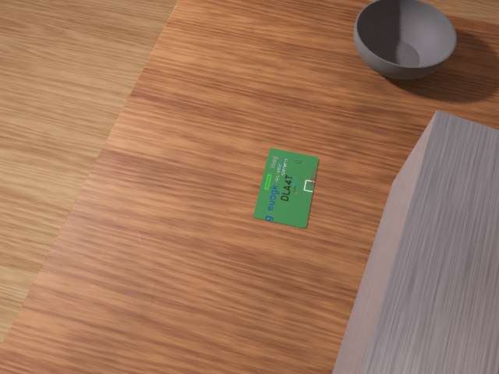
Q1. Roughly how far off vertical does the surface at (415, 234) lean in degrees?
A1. 90

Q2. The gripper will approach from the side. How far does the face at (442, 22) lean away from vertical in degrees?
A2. 6

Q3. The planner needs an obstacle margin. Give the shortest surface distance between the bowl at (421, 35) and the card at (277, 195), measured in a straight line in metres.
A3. 0.13

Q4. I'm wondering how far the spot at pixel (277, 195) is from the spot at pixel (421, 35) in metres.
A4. 0.29

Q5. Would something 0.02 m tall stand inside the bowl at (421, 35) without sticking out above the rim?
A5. yes

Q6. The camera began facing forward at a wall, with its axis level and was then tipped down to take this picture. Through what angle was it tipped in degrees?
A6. 61

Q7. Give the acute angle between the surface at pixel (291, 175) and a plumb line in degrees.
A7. 90

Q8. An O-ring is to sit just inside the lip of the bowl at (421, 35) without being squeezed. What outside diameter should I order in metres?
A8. 0.11

